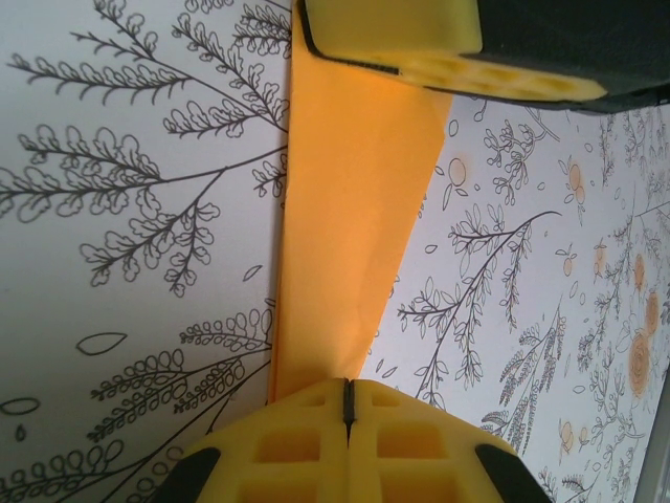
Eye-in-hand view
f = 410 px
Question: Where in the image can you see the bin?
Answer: I can't spot any bin.

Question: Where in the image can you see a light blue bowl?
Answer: There isn't a light blue bowl in this view.

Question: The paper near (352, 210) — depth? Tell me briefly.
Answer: Roughly 10.0 centimeters.

